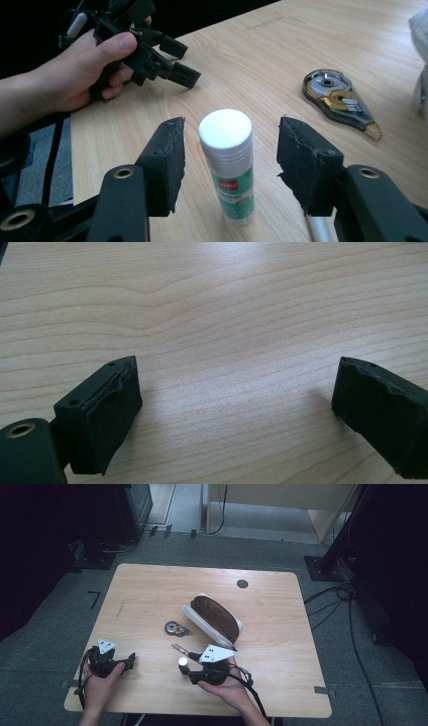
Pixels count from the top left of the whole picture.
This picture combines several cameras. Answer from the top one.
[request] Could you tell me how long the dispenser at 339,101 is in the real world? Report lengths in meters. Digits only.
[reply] 0.099
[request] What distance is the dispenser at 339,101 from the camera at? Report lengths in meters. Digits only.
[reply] 0.218
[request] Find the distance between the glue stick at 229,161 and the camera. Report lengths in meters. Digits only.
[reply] 0.089
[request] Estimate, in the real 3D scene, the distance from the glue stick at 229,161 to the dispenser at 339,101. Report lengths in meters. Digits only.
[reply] 0.180
